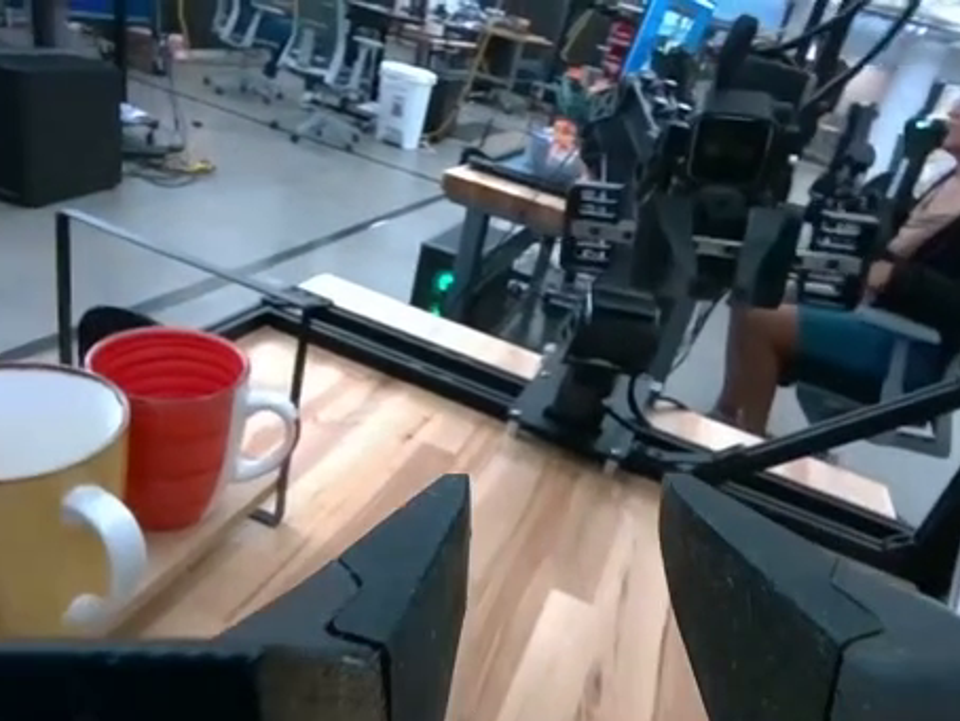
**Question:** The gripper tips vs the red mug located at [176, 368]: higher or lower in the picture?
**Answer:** lower

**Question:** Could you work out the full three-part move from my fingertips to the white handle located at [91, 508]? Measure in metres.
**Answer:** left: 0.187, down: 0.090 and forward: 0.154

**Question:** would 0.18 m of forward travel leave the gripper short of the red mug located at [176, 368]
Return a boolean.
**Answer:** true

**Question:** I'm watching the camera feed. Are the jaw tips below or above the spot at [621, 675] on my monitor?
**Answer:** above

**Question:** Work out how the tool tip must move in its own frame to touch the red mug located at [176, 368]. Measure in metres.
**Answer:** left: 0.220, down: 0.079 and forward: 0.306

